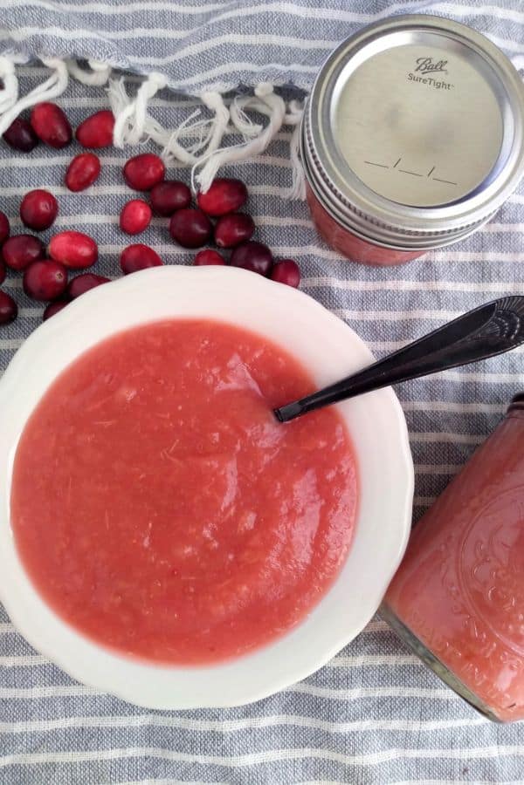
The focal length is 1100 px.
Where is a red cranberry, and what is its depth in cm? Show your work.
Location: (223, 196)
Opposite edges: (198, 206), (245, 187)
Span in the image = √((245 − 198)² + (206 − 187)²) = 51 px
Physical span ≈ 2.0 cm
Distance = focal length × physical span / span in the image = 1100 × 2.0 / 51 = 43.1 cm
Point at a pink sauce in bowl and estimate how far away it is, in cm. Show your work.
Location: (182, 494)
Opposite edges: (53, 385), (315, 604)
Span in the image = √((315 − 53)² + (604 − 385)²) = 341 px
Physical span ≈ 11.7 cm
Distance = focal length × physical span / span in the image = 1100 × 11.7 / 341 = 37.7 cm
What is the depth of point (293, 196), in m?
0.430
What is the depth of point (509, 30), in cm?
43.1
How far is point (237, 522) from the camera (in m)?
0.372
